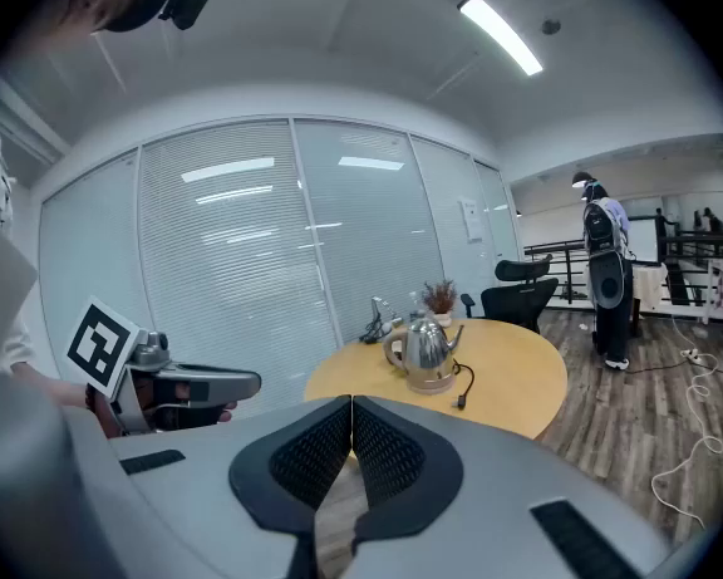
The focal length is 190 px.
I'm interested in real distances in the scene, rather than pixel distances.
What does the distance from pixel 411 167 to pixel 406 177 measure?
0.154 metres

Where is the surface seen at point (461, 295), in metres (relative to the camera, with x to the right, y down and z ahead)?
(0.908, 0.050, 1.625)

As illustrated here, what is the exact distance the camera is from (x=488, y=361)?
0.568m

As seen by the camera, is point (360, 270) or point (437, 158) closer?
point (360, 270)

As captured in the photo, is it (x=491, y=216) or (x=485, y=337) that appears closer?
(x=485, y=337)

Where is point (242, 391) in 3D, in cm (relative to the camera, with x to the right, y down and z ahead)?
(-12.6, 10.7, 16.4)

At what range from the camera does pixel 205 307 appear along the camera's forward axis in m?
0.860

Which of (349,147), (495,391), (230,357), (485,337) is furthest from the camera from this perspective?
(349,147)

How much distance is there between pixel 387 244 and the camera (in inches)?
55.14

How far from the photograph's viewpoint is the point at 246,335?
959 mm

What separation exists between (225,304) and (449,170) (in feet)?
7.913

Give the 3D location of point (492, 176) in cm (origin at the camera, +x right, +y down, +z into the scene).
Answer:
(200.2, -174.1, 237.7)

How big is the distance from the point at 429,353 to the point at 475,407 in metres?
0.185

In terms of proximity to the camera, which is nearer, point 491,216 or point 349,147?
point 349,147

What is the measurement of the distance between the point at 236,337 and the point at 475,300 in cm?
217.1

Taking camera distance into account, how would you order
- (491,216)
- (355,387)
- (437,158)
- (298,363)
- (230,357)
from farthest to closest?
1. (491,216)
2. (437,158)
3. (298,363)
4. (230,357)
5. (355,387)

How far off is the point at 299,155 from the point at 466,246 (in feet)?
5.735

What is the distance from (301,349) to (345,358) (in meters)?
0.364

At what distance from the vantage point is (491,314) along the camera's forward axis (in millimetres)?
1115

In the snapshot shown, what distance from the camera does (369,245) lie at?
133.4 cm

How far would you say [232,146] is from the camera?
91.9 cm

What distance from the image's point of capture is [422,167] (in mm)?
1625

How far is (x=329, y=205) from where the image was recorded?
3.978 feet
